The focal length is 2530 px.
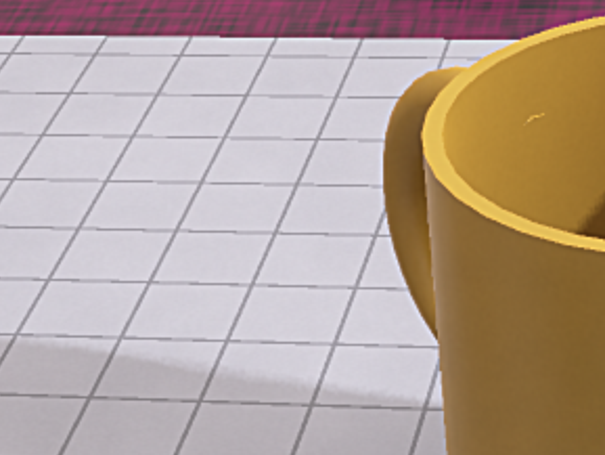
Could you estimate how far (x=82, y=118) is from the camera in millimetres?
587

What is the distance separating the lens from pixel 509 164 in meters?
0.404

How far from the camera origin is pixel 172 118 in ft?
1.913

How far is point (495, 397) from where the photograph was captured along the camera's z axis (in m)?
0.366

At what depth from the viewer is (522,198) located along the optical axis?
16.08 inches

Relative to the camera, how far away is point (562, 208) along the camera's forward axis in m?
0.415
